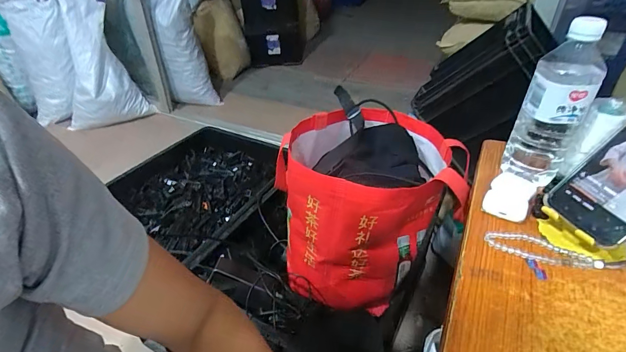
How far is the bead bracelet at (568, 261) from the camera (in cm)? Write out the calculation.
Edges: (484, 236), (605, 267)
Real span ≈ 13.8 cm
Apparent span = √((605 − 484)² + (267 − 236)²) = 125 px
Focal length ≈ 350 px
Depth = focal length × real span ÷ apparent span = 350 × 13.8 ÷ 125 = 38.6 cm
